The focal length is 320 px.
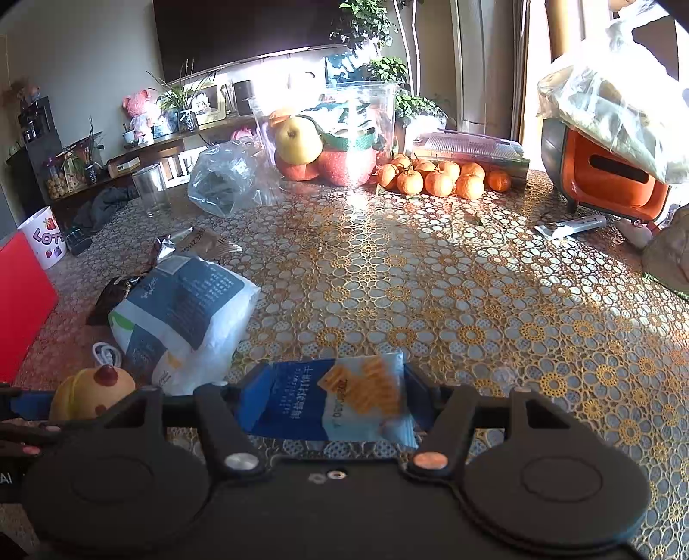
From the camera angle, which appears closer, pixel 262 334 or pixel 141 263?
pixel 262 334

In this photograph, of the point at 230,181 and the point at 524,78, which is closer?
the point at 230,181

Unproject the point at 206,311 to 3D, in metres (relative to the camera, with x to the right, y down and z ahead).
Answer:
(-0.080, 0.010, 0.182)

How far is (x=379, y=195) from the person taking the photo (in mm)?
409

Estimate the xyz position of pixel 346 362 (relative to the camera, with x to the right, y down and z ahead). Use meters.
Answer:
(0.003, 0.029, 0.138)

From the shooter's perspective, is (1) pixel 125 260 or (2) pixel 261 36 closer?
(1) pixel 125 260

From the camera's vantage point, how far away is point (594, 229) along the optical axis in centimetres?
30.6

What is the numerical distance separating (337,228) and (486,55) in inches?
54.99

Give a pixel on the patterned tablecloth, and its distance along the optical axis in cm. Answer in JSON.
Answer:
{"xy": [452, 302], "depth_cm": 23.6}

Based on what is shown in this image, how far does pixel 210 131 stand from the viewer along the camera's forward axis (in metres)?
1.494

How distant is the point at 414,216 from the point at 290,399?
28.4 centimetres

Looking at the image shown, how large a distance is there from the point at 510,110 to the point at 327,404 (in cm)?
157.0

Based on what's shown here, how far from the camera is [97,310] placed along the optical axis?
0.770 ft

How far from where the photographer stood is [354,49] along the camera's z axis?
134.4 centimetres

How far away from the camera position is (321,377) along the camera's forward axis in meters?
0.135

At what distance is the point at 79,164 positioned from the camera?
1631mm

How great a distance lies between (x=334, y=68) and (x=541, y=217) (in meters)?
1.677

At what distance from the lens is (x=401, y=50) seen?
4.125 feet
